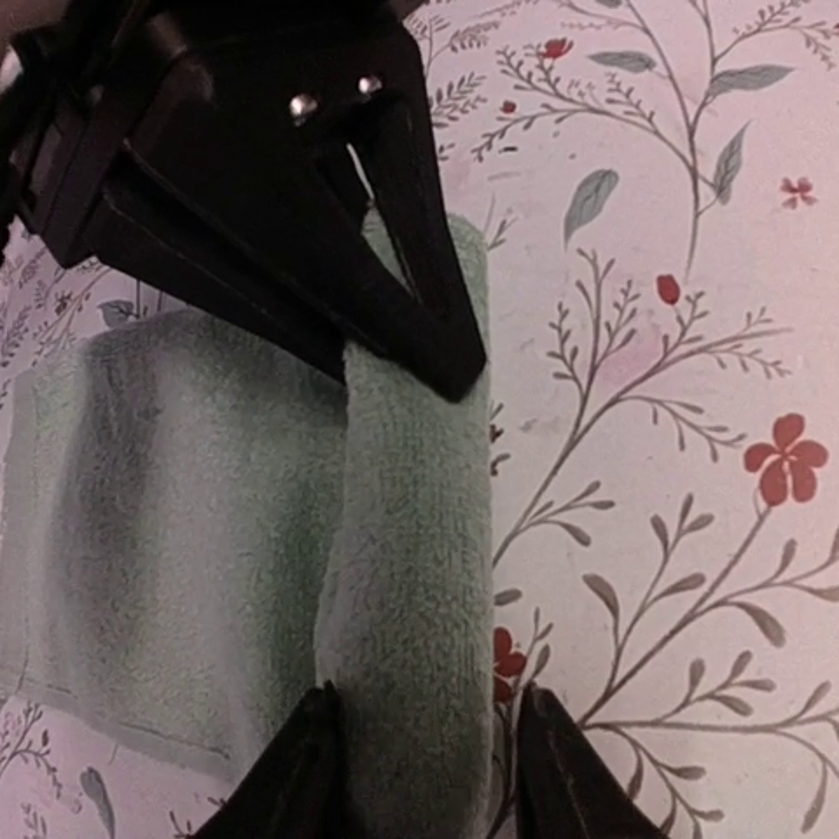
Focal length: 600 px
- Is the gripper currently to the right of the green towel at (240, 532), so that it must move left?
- Yep
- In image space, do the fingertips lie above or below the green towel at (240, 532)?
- Below
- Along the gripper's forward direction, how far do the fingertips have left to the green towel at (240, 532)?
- 2.0 in
